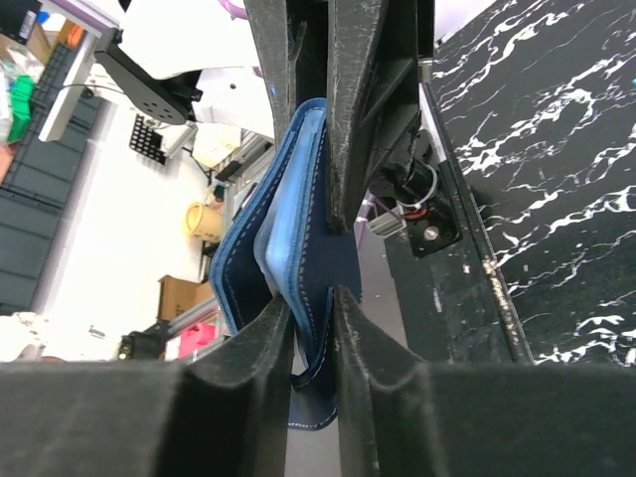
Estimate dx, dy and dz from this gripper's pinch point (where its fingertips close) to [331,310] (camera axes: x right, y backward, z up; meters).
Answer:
(0.006, 0.022, -0.002)

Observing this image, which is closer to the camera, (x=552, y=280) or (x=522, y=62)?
(x=552, y=280)

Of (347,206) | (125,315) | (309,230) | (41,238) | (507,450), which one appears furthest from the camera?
(125,315)

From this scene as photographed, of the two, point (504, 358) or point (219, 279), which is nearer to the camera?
point (219, 279)

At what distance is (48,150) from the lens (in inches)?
86.95

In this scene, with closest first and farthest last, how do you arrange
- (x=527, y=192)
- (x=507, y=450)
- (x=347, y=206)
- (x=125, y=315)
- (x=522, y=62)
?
1. (x=507, y=450)
2. (x=347, y=206)
3. (x=527, y=192)
4. (x=522, y=62)
5. (x=125, y=315)

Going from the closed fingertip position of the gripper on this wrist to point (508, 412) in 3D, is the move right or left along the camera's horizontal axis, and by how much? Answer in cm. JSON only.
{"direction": "right", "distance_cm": 1.7}

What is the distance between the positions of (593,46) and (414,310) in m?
0.37

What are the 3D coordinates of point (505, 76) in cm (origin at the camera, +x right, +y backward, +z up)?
(25.2, -52.0, 22.4)

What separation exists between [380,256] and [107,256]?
6.882ft

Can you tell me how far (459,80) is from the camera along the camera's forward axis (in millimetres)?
577

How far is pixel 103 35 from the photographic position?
346 millimetres

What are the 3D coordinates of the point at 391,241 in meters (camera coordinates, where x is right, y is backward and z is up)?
(0.106, -0.572, 0.001)

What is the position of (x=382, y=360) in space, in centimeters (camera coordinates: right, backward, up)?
(1.3, -7.8, -2.4)

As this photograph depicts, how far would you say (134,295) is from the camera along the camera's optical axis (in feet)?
7.39

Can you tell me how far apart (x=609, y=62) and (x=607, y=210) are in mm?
178

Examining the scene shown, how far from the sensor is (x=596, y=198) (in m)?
0.39

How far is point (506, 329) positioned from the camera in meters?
0.41

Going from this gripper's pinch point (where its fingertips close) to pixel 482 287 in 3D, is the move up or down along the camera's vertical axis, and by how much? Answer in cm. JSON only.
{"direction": "down", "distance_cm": 3.2}

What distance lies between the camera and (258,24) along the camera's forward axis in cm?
13.4

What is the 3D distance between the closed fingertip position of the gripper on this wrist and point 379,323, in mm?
406

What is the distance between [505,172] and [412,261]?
0.526ft

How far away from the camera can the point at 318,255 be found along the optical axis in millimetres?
117

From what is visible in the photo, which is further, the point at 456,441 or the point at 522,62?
the point at 522,62

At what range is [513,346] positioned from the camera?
1.320 ft

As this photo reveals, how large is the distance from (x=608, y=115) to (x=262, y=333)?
475mm

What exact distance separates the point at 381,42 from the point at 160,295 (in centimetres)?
239.8
